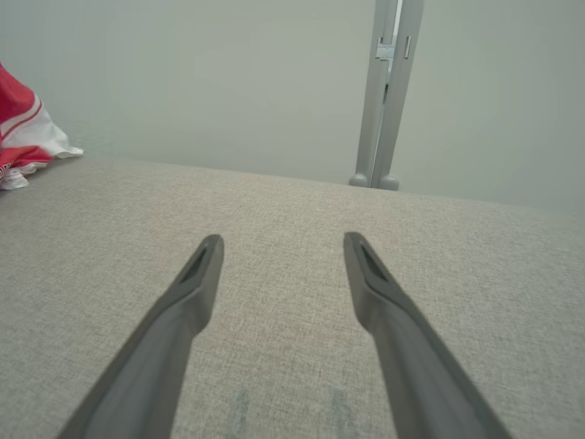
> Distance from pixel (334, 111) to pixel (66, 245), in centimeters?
52.2cm.
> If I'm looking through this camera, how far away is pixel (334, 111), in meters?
0.615m.
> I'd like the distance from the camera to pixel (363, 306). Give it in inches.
3.4in.
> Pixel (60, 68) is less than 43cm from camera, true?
No.
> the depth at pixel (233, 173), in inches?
15.8in.
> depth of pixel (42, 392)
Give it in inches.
5.9in.
